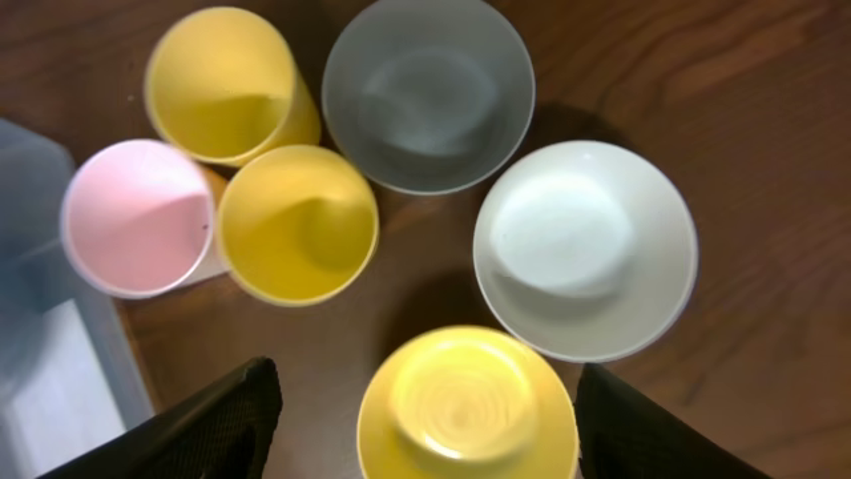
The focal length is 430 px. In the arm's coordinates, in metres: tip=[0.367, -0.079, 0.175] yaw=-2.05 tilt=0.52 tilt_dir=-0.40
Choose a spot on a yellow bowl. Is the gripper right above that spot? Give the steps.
Yellow bowl: at (468, 418)
Going straight down, the gripper lands at: (436, 317)
Offset right in the picture ~ 0.021 m
Offset up in the picture ~ -0.064 m
Picture right, in the arm's axes = (cos(yaw), sin(yaw)) = (cos(-2.05), sin(-2.05)) = (-0.461, -0.887)
Picture up, in the arm's axes = (-sin(yaw), cos(yaw)) = (0.887, -0.461)
Move = offset right * picture right + offset up * picture up = 0.021 * (-0.461, -0.887) + (-0.064) * (0.887, -0.461) = (-0.066, 0.011) m
New position = tip + move = (0.367, -0.079) + (-0.066, 0.011) = (0.301, -0.068) m
Distance to move = sqrt((-0.066)**2 + 0.011**2) = 0.067 m
Lined up (within 0.02 m)? 0.067 >= 0.02, so no
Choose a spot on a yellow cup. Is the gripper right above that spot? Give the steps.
Yellow cup: at (229, 101)
Going straight down, the gripper lands at: (436, 317)
Offset right in the picture ~ -0.129 m
Offset up in the picture ~ 0.133 m
Picture right, in the arm's axes = (cos(yaw), sin(yaw)) = (cos(-2.05), sin(-2.05)) = (-0.461, -0.887)
Picture up, in the arm's axes = (-sin(yaw), cos(yaw)) = (0.887, -0.461)
Move = offset right * picture right + offset up * picture up = -0.129 * (-0.461, -0.887) + 0.133 * (0.887, -0.461) = (0.177, 0.053) m
New position = tip + move = (0.367, -0.079) + (0.177, 0.053) = (0.544, -0.026) m
Distance to move = sqrt(0.177**2 + 0.053**2) = 0.185 m
Lined up (within 0.02 m)? 0.185 >= 0.02, so no
